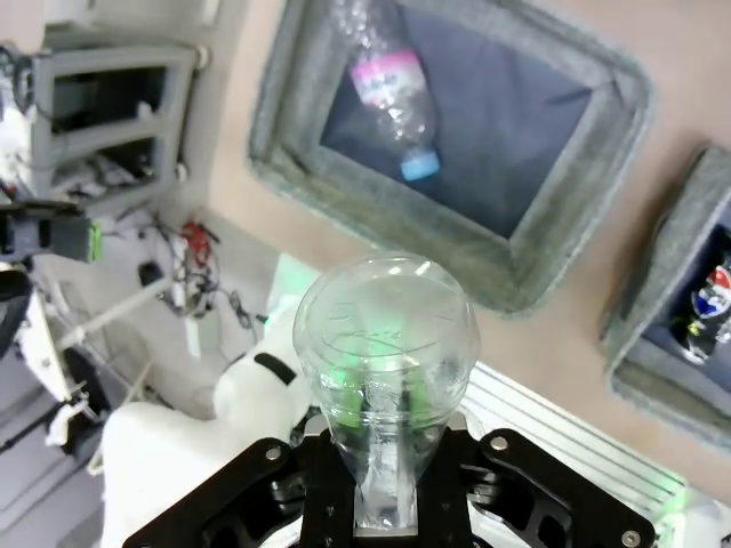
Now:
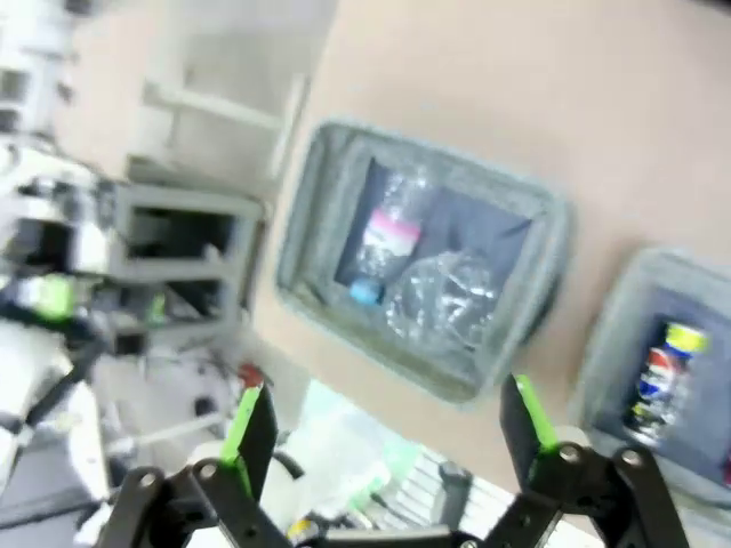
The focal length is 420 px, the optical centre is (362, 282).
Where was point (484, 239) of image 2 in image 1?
[528, 103]
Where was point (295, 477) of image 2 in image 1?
[287, 382]
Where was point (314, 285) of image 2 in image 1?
[294, 152]
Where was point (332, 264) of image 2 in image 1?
[318, 123]
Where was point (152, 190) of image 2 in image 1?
[73, 54]
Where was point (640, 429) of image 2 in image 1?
[689, 347]
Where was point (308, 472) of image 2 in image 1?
[300, 372]
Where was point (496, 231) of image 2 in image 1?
[546, 96]
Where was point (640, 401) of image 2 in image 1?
[695, 319]
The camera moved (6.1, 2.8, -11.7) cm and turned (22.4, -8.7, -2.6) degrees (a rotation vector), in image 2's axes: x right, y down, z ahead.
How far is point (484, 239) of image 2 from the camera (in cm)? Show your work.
In image 1: (528, 103)
Lens distortion: too large to triangulate
Estimated depth ≈ 42.7 cm
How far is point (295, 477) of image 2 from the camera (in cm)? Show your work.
In image 1: (287, 382)
Lens distortion: too large to triangulate
Estimated depth ≈ 53.7 cm
